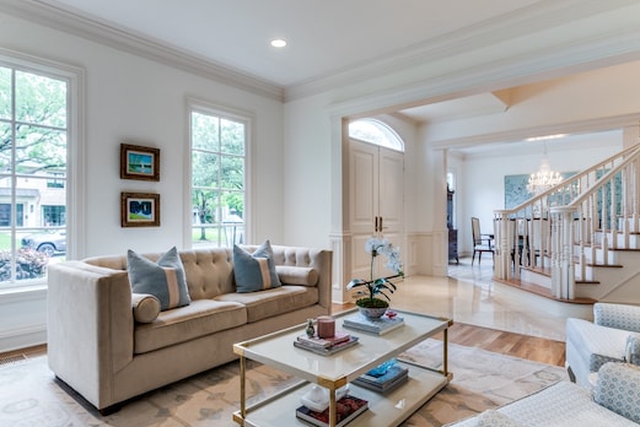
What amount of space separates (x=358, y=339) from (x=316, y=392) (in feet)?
1.19

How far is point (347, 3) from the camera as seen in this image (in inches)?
121

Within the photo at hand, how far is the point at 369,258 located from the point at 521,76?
336cm

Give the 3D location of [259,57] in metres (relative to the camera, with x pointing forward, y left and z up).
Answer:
(4.17, 0.69, 1.78)

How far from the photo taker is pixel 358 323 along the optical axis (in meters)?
2.32

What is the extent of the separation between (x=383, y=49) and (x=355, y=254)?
2930 millimetres

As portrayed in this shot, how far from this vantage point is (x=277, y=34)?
3.65 metres

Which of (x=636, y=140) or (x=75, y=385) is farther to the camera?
(x=636, y=140)

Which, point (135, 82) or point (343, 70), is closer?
point (135, 82)

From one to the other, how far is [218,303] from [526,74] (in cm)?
329

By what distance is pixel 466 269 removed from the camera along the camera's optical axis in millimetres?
7738

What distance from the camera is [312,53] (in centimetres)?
407

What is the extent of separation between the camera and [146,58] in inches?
151

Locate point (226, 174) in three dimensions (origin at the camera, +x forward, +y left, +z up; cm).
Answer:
(472, 120, 50)

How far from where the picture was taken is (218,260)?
11.1ft

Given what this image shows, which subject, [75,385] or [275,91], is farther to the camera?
[275,91]

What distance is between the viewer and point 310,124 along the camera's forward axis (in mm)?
5078

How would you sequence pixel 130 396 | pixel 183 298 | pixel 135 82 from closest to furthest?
1. pixel 130 396
2. pixel 183 298
3. pixel 135 82

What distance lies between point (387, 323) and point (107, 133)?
3.13 metres

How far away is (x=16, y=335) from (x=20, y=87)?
6.85 feet

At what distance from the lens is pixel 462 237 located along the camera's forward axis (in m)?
10.2

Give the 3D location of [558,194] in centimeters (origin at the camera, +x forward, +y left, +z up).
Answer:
(524, -335, 27)

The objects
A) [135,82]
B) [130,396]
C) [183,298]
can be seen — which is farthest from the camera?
[135,82]
